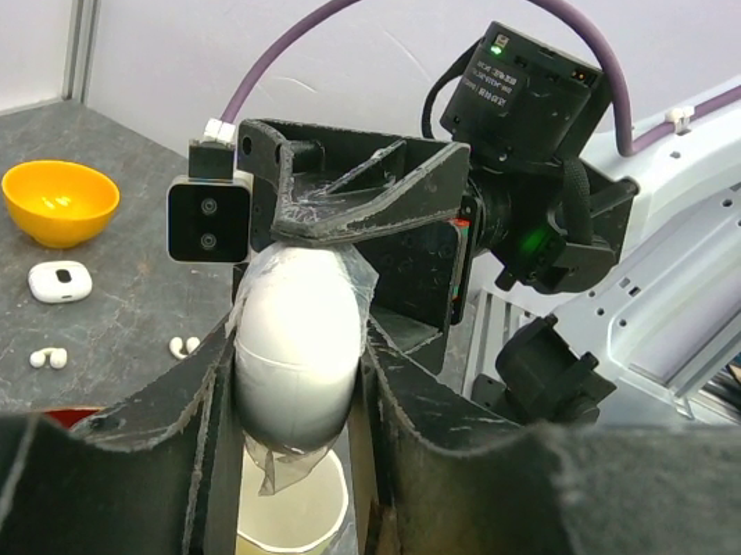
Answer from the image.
(1) From the wrist camera view, how far is the wireless bluetooth earbuds from the fingertips?
Solution: 37.3 cm.
(2) Distance from the end of the fingers to the charging case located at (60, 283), please.
Solution: My estimate: 41.2 cm.
